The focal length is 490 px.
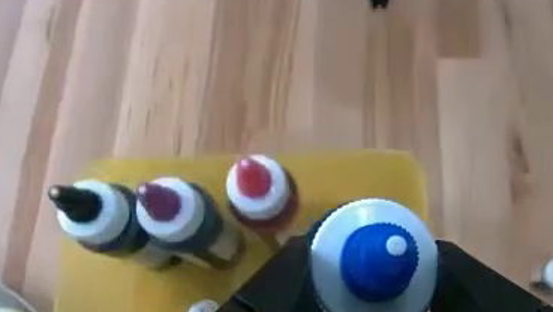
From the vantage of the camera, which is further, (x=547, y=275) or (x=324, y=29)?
(x=324, y=29)

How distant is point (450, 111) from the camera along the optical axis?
1.059 ft

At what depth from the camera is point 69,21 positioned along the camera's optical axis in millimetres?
392

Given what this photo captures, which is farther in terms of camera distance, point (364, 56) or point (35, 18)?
point (35, 18)

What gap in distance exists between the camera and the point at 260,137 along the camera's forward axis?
1.103 feet

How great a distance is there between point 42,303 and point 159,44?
19.2 centimetres

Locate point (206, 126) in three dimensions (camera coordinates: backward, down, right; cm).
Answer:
(-34.5, -2.0, -4.7)

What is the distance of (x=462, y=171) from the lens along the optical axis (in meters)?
0.31

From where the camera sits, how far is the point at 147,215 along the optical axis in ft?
0.72

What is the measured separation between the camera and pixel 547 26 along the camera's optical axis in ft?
1.10

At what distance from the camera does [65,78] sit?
374 mm

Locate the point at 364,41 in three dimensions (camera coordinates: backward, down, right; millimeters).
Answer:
(-351, -83, 65)

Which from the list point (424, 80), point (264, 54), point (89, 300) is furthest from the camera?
point (264, 54)

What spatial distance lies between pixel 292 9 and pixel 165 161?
0.16 m

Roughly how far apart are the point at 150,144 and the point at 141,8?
113 millimetres

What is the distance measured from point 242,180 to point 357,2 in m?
0.21

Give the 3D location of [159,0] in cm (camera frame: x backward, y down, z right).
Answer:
(-38.8, -11.7, -8.6)

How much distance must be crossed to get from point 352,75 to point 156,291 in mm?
193

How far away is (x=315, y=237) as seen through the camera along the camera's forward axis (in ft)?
0.32

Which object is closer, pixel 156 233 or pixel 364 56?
pixel 156 233

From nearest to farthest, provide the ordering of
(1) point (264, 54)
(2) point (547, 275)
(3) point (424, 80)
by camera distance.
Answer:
(2) point (547, 275) < (3) point (424, 80) < (1) point (264, 54)

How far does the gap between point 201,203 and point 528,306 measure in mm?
177

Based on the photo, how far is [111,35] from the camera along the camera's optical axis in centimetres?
38.2
